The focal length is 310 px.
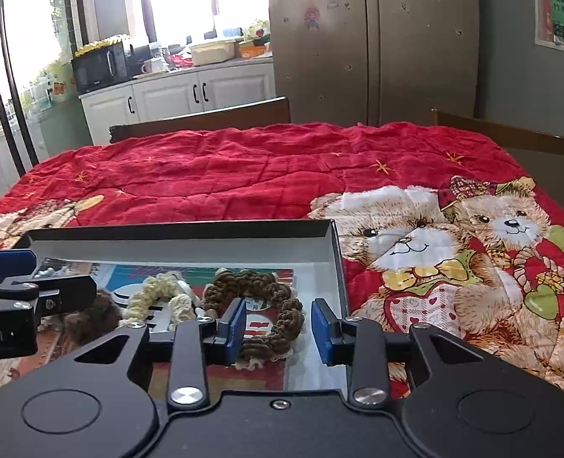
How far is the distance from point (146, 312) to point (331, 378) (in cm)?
13.4

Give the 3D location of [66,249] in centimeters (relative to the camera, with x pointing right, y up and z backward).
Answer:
(-21.5, -2.1, -25.8)

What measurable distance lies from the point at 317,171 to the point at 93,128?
2.029 meters

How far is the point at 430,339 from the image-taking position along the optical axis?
0.258ft

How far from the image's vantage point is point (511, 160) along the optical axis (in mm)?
368

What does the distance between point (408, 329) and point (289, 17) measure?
4.117 feet

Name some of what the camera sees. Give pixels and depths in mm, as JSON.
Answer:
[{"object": "brown scrunchie", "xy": [257, 288], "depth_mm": 204}, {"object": "shallow black box", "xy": [182, 230], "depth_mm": 244}, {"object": "cream scrunchie", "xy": [161, 291], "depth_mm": 209}]

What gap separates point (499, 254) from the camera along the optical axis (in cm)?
23.1

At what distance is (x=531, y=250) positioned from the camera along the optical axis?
0.744 feet

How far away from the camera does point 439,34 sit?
0.993 metres

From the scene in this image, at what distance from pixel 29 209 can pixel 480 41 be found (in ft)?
5.507

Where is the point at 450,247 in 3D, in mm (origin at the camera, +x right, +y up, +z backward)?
(148, -16, -246)

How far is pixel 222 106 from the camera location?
1.635 m

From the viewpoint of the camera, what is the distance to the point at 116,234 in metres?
0.251

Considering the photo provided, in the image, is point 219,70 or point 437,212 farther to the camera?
point 219,70

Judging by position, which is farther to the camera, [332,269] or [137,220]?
[137,220]

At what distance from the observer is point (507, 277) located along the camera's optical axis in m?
0.209

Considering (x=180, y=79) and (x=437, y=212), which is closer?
(x=437, y=212)
